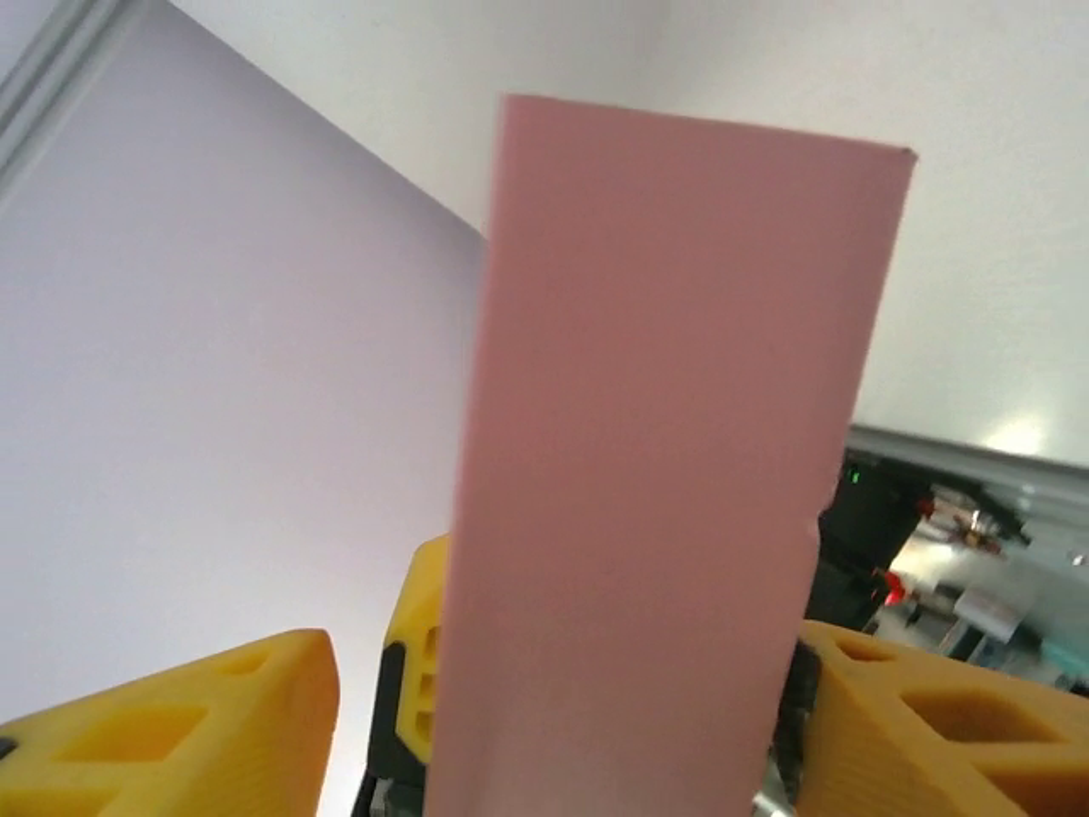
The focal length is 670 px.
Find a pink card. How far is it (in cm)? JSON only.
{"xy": [686, 268], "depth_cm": 6.7}
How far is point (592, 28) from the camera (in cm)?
22.8
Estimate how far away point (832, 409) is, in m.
0.069
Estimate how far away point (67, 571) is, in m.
0.675
